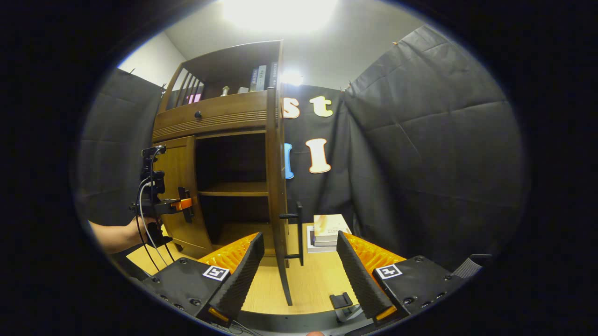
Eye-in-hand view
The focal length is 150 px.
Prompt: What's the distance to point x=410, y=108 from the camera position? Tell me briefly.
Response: Its depth is about 505 mm.

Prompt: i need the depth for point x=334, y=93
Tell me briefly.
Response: It's roughly 1281 mm from the lens.

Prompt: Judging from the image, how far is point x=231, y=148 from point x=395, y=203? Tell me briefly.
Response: Somewhere around 1028 mm.

